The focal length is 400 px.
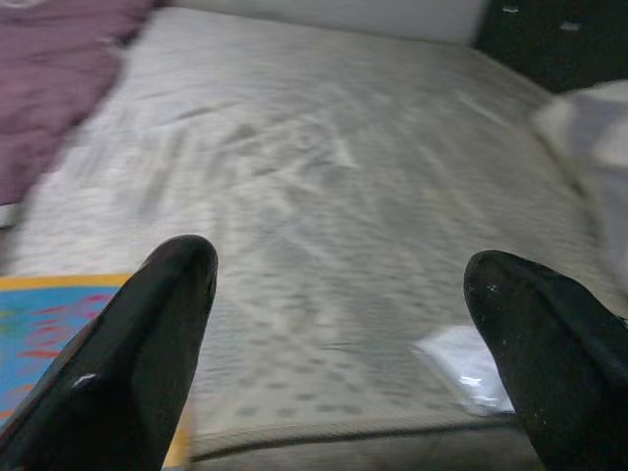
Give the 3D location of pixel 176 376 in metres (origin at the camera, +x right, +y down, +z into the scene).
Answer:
(-0.027, 0.028, 0.077)

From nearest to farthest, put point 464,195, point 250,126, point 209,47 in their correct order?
point 464,195, point 250,126, point 209,47

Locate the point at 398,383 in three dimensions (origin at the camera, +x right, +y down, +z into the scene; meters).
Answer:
(0.064, 0.115, 0.304)

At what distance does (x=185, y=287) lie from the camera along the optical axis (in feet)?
0.26

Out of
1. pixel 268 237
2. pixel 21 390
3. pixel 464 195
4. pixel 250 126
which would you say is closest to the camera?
pixel 21 390

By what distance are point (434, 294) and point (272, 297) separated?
0.16 meters

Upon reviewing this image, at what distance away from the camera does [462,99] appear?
3.062ft

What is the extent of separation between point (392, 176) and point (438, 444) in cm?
37.0

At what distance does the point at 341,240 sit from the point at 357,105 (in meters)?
0.44

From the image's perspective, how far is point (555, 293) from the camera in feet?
0.24

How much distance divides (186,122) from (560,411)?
61.3 cm

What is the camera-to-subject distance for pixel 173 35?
942mm

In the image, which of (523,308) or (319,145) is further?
(319,145)

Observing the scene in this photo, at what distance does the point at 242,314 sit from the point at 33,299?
15.7cm

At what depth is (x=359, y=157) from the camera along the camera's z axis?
0.60 m

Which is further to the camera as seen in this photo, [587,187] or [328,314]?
[587,187]

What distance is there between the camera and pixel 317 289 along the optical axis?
36.7 centimetres

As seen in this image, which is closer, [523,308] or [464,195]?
[523,308]

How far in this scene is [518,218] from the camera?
534 mm

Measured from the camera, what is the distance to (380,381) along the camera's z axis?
0.30m

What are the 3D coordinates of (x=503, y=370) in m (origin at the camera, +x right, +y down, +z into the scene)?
(0.041, 0.030, 0.086)

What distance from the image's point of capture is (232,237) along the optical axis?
1.330 ft

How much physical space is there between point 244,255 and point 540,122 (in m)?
0.72
